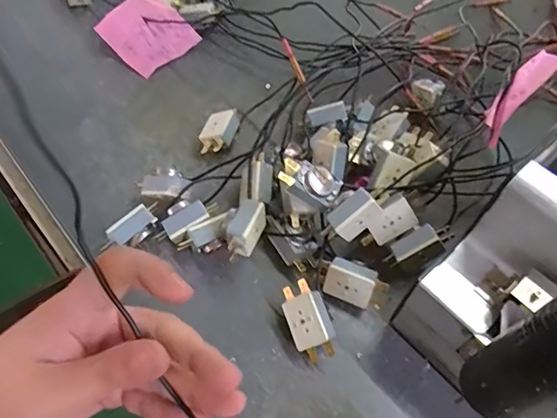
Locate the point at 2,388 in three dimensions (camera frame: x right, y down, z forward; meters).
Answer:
(-0.128, 0.083, 0.209)

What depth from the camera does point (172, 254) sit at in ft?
1.26

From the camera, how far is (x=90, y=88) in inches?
19.30

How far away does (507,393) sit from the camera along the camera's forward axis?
7.78 inches

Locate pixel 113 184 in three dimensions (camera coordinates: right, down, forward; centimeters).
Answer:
(-15.7, -2.3, 42.7)

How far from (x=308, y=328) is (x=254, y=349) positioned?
0.05m

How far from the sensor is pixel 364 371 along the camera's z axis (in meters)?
0.34

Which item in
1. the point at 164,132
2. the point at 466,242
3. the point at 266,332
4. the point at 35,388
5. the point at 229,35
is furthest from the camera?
the point at 229,35

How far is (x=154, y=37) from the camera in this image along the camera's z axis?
0.52 metres

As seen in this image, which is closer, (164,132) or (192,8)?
(164,132)

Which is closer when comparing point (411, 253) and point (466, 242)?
point (466, 242)

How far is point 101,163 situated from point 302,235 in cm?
21.5

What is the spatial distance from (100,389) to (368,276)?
21.7 centimetres

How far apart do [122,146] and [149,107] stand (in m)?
0.06

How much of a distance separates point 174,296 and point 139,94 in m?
0.37

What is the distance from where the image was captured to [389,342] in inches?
14.12

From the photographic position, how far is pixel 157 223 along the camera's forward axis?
1.244 feet

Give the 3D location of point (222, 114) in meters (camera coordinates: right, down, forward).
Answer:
(-0.056, -0.095, 0.450)

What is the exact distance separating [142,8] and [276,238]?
33.2 centimetres

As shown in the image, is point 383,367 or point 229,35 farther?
point 229,35

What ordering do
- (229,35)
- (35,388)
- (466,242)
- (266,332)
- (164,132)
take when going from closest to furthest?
(35,388), (466,242), (266,332), (164,132), (229,35)

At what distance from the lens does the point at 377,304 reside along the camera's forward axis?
0.38m

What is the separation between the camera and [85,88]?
1.598 ft
